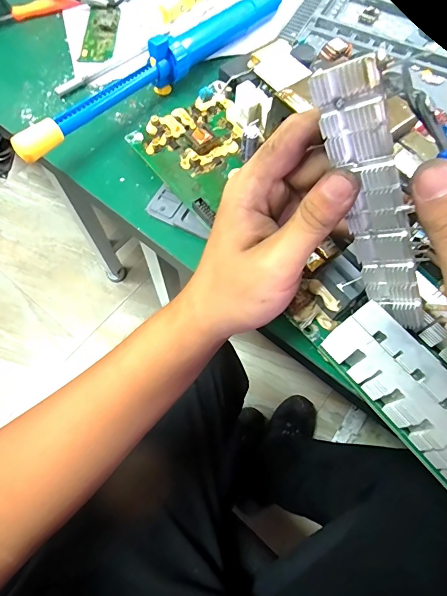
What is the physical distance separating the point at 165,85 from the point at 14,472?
1.095ft

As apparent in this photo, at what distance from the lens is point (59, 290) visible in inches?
44.03

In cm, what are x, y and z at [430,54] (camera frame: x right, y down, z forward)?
(20.1, -23.7, 36.6)

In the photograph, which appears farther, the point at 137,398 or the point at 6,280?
the point at 6,280

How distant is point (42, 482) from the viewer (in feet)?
0.814

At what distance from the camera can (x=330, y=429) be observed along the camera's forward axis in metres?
0.975

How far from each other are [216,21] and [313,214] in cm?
27.5

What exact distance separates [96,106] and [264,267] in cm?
21.4

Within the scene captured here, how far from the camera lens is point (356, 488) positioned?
1.767 feet

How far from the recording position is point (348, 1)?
40.0 centimetres

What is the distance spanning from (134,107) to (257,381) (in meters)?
0.789

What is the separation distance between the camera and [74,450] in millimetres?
246

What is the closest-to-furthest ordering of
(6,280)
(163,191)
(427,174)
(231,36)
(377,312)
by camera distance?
(427,174) < (377,312) < (163,191) < (231,36) < (6,280)

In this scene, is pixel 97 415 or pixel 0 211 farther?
pixel 0 211

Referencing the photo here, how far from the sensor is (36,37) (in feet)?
1.251

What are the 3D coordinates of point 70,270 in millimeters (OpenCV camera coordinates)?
(-461, -84, 1130)

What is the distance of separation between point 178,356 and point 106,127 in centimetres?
22.6

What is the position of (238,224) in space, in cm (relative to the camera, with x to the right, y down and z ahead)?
(0.8, -3.8, 19.4)

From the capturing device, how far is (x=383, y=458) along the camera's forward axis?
0.544 meters

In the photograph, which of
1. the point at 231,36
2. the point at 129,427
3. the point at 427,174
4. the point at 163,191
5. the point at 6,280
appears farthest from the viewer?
the point at 6,280

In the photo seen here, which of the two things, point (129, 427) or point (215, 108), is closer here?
point (129, 427)

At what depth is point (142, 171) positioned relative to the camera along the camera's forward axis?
0.311m

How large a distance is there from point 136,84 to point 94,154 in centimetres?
6.8
